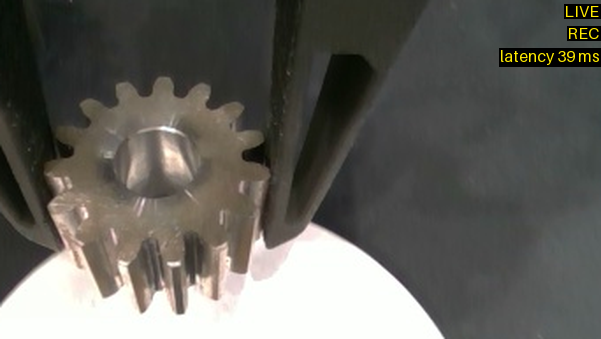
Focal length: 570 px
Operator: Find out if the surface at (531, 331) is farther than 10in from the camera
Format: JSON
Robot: {"answer": false}
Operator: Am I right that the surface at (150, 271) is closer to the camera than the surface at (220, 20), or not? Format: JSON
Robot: {"answer": true}
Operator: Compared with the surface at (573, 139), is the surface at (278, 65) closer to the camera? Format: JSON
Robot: {"answer": true}
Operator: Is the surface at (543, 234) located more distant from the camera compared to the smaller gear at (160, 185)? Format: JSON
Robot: {"answer": true}
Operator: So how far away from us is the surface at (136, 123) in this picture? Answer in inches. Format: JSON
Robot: {"answer_in": 4.2}
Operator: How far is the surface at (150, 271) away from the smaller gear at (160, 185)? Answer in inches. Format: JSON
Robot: {"answer_in": 0.6}
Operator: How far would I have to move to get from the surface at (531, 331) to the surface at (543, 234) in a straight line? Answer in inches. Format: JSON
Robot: {"answer_in": 1.2}
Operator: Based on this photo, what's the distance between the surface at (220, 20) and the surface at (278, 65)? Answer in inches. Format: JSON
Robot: {"answer_in": 4.6}
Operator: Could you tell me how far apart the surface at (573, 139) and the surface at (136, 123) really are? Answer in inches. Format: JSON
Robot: {"answer_in": 6.2}
